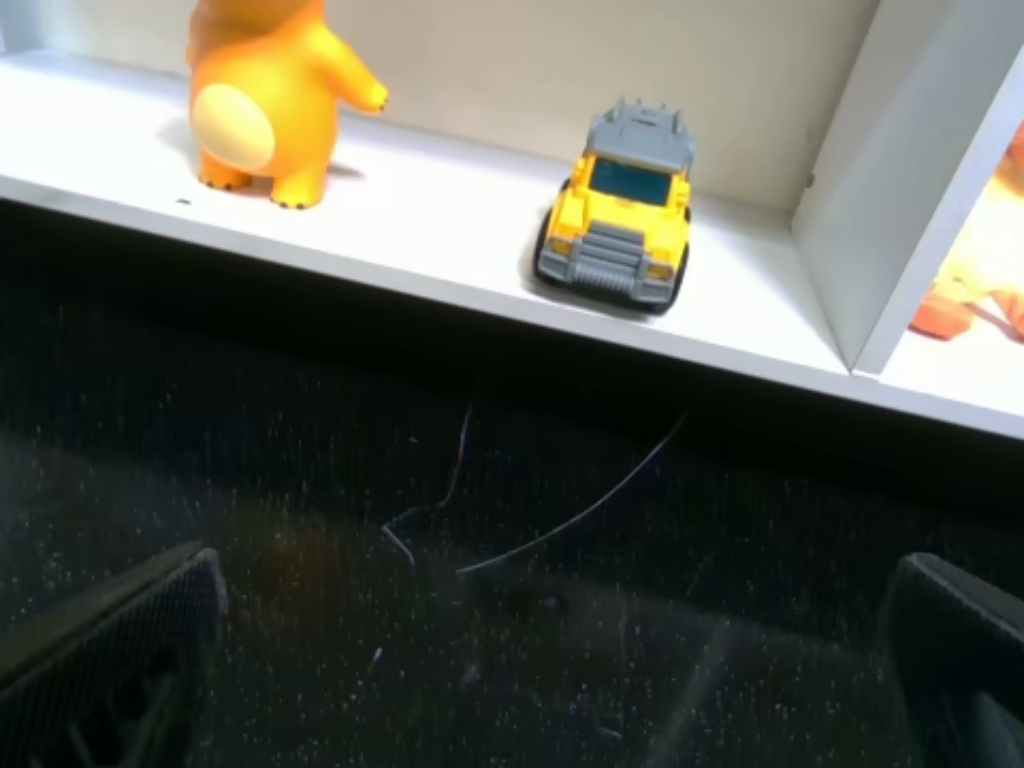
Which direction, left or right as seen by the camera, moves the orange duck at <278, 67> horizontally farther from the yellow truck?
Answer:
left
To drag a cursor across this photo from the orange duck at <278, 67> to the yellow truck, which way would you move the mouse, right or left?
Answer:
right
If a level laser beam moves upward across the image from its bottom, which of the orange duck at <278, 67> or the yellow truck does it cross first?
Answer:
the yellow truck
Hit the yellow plush duck at <993, 252> sideways toward the nearest side edge of the frame. Which way is that, right or left?
Answer:
right
